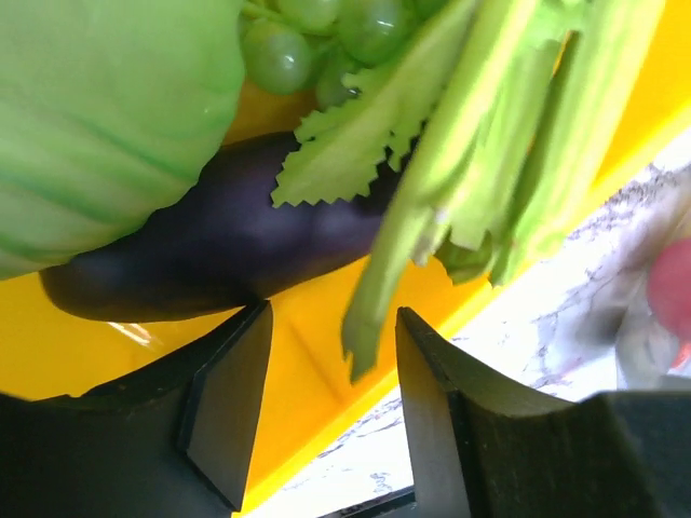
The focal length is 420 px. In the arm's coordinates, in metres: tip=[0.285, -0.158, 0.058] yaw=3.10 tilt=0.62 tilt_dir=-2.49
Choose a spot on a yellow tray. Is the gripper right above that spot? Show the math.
Yellow tray: pixel (310, 423)
Going straight down, the gripper lands at: (284, 264)
Offset right in the image ≈ -0.015 m (as if seen from straight overhead; perspective puts the point's pixel right of the landing spot)
Offset up in the image ≈ -0.034 m
Image right, in the arm's axes = (cos(yaw), sin(yaw)) = (cos(3.10), sin(3.10)) = (-0.999, 0.042)
Image up, in the arm's axes = (-sin(yaw), cos(yaw)) = (-0.042, -0.999)
Move = offset right × image right + offset up × image up = -0.015 × (-0.999, 0.042) + (-0.034) × (-0.042, -0.999) = (0.016, 0.033) m
New position = tip + move = (0.285, -0.158) + (0.016, 0.033) = (0.301, -0.125) m
Distance to move = √(0.016² + 0.033²) = 0.037 m
Lined up (within 0.02 m)? 0.037 ≥ 0.02, so no
